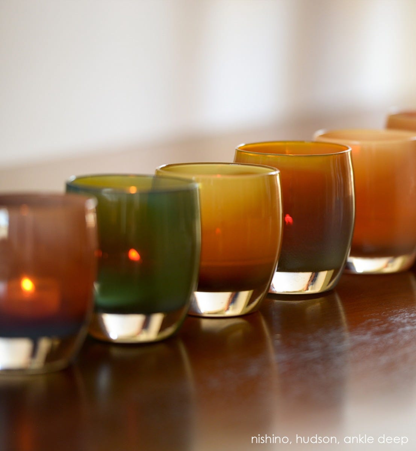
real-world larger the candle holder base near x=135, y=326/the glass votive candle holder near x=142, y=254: the glass votive candle holder
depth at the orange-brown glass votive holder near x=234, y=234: 649 millimeters
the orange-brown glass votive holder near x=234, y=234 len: 86 millimeters
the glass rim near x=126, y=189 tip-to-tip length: 69 millimeters
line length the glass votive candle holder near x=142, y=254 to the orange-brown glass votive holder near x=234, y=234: 73 millimeters
